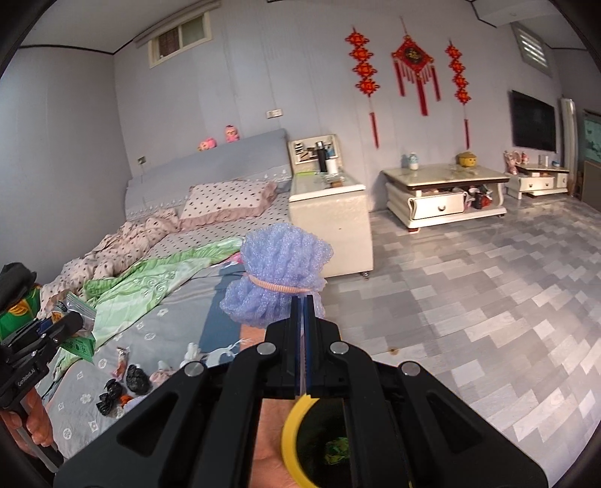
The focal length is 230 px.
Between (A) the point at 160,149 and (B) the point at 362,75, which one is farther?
(A) the point at 160,149

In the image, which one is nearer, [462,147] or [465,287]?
[465,287]

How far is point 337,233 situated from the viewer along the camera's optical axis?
136.2 cm

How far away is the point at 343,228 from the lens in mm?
1349

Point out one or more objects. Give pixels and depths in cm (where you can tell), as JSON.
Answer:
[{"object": "bed", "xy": [176, 300], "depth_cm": 77.2}, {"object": "bin", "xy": [291, 431], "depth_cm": 29.0}, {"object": "foam net", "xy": [280, 273]}]

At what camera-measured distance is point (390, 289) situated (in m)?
1.34

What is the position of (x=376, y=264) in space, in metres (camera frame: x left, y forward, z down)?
(-0.541, 1.611, 0.147)

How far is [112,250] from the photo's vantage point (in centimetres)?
146.5

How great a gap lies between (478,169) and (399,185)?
39.59 inches

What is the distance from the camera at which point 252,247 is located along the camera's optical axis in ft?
0.46

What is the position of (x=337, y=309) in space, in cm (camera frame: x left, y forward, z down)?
(-20.8, 128.4, 37.9)

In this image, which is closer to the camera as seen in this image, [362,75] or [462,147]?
[362,75]

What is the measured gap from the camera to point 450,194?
1.73m

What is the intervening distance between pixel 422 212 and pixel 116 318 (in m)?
2.21

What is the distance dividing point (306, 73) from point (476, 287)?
7.784 ft

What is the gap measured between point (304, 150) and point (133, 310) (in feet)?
6.16

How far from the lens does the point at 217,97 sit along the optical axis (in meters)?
1.98

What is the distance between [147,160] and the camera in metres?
2.24
